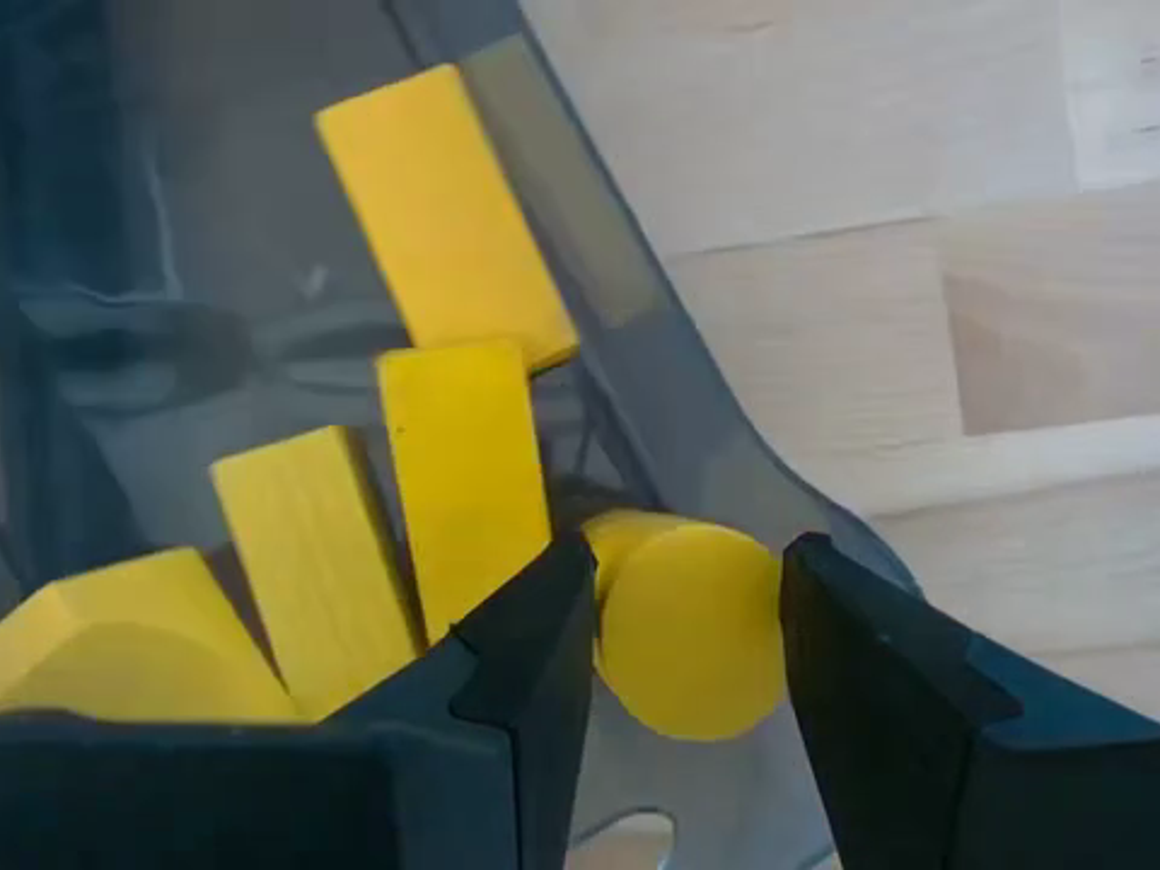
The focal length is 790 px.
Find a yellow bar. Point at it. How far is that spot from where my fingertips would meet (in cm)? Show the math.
Where the fingertips would meet: pixel (677, 581), depth ≈ 11.0 cm
Yellow bar: pixel (450, 387), depth ≈ 13.9 cm
Forward = object depth − fingertip depth = 13.9 − 11.0 = 2.9 cm
Right of the fingertips ≈ -3.8 cm
Down from the fingertips ≈ -2.9 cm
Total distance = √(forward² + right² + down²) = √(2.9² + (-3.8)² + (-2.9)²) = 5.6 cm
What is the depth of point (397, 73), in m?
0.181
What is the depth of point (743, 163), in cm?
17.1
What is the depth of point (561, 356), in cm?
15.3
